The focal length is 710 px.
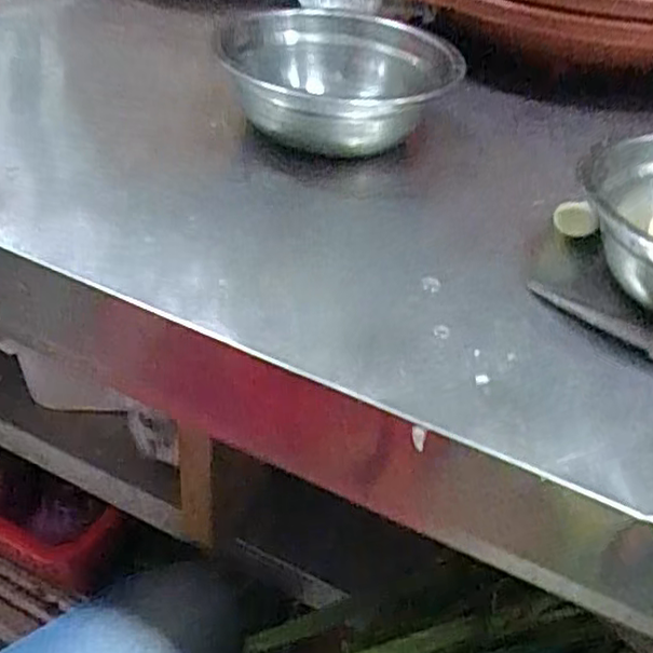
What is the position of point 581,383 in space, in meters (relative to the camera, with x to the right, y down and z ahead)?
(0.119, 0.027, 0.335)

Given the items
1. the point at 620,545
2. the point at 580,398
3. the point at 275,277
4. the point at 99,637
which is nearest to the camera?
the point at 620,545

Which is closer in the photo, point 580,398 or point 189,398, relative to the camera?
point 580,398

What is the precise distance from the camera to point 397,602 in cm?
55.0

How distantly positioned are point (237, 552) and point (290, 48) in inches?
16.36

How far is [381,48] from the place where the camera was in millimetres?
525

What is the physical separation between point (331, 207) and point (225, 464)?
249 mm

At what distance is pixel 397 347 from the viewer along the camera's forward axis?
34.1cm

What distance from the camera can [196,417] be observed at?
0.376 metres

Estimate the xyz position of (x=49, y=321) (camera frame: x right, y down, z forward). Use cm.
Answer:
(-14.8, -0.3, 37.8)

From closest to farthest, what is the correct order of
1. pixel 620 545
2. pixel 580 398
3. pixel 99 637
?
pixel 620 545
pixel 580 398
pixel 99 637

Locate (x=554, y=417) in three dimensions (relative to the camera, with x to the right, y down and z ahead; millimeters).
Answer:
(99, 40, 311)

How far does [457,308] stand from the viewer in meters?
0.375

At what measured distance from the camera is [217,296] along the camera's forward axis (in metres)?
0.352

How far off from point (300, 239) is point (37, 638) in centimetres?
36.0

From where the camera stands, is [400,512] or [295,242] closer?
[400,512]

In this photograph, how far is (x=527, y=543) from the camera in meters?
0.310

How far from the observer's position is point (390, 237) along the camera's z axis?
417mm

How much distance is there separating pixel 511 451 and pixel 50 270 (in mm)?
237

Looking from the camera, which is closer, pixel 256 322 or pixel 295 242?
pixel 256 322

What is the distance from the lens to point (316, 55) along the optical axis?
545mm

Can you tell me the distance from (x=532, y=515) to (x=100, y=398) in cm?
47.5

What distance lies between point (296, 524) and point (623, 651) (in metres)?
0.255
